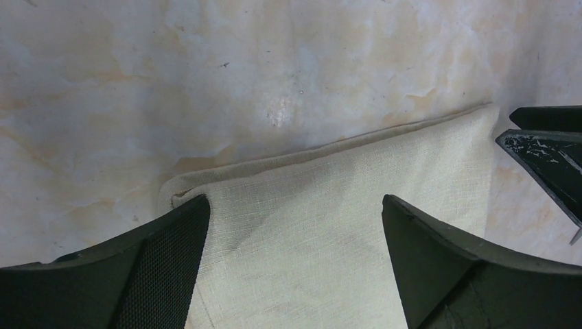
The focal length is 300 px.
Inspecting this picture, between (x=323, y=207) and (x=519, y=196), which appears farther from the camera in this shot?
(x=519, y=196)

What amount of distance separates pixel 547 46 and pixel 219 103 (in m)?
0.278

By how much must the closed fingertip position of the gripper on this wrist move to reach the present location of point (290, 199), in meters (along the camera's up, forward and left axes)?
(-0.002, 0.028, 0.003)

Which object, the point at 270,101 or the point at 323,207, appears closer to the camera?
the point at 270,101

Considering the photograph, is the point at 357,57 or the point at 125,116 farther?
the point at 357,57

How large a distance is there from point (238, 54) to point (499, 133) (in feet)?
0.776

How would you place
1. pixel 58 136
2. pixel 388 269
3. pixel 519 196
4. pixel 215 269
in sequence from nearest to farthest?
pixel 58 136 → pixel 215 269 → pixel 388 269 → pixel 519 196

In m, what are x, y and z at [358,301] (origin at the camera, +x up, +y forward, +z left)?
(-0.116, 0.248, -0.053)

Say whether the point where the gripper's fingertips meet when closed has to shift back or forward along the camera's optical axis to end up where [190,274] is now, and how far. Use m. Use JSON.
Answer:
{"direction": "back", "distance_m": 0.029}

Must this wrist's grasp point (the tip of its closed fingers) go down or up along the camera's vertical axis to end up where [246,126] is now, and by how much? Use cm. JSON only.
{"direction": "up", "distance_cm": 4.0}

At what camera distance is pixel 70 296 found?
0.057 metres

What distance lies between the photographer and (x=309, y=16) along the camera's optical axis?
15.4cm

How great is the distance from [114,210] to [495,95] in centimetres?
28.1

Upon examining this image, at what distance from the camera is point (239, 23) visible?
0.464ft

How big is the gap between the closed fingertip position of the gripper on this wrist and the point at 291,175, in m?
0.027

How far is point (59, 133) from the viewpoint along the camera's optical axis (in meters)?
0.125

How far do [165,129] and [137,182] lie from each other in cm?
3.0

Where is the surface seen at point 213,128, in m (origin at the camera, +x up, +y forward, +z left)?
(0.018, 0.152, 0.042)

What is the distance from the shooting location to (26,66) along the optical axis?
4.48 inches

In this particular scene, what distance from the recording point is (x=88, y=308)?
0.205ft

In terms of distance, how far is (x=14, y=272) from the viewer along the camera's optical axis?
0.150 feet

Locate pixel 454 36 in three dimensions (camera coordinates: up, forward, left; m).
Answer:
(0.088, 0.201, -0.109)

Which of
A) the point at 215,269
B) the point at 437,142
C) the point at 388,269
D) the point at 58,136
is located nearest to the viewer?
the point at 58,136

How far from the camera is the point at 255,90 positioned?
155mm

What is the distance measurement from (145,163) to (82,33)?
6.0 centimetres

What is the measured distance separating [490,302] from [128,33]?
155 millimetres

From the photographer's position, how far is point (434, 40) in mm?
195
